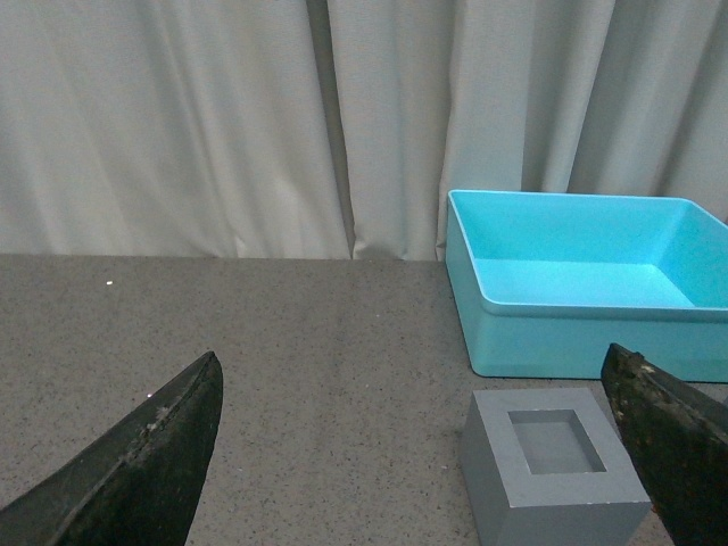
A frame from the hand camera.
Q1. Find the distance between the point at (x=352, y=234) and the camera.
A: 3.569 m B: 0.625 m C: 1.996 m D: 1.117 m
A1. B

Q2. Does the point at (x=568, y=518) appear closer to the camera than the point at (x=647, y=428) in this picture?
A: No B: Yes
A2. A

Q3. What depth does the camera see the point at (x=43, y=280) at?
A: 0.201 m B: 0.588 m C: 0.344 m
A3. B

Q4. Please verify whether the lens is less than 1 m from the point at (x=138, y=61).
A: No B: Yes
A4. B

Q5. I'd like to know the distance between the point at (x=142, y=208) and the point at (x=43, y=280).
A: 0.158 m B: 0.105 m C: 0.239 m D: 0.360 m
A5. A

Q6. How far is the point at (x=42, y=394) from where the picture was taken?
A: 0.775 m B: 0.241 m C: 0.432 m D: 1.389 m
A6. C

Q7. Less than 0.9 m from the camera: is that where the point at (x=142, y=208) is?
A: Yes B: No
A7. A

